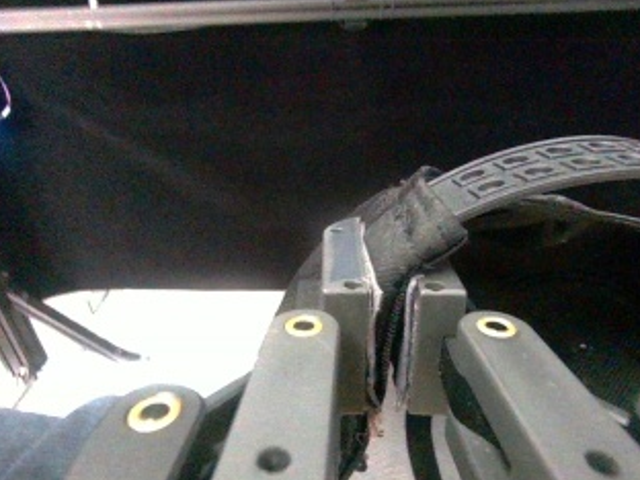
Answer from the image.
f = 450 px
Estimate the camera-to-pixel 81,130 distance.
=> 44.4 in from the camera.
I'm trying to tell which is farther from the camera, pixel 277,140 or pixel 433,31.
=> The farther one is pixel 277,140.
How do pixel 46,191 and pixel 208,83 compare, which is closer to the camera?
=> I'd say pixel 208,83.
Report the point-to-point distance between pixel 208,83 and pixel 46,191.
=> Just about 22.0 in.
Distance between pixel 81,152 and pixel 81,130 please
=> Best guess: 2.4 in.
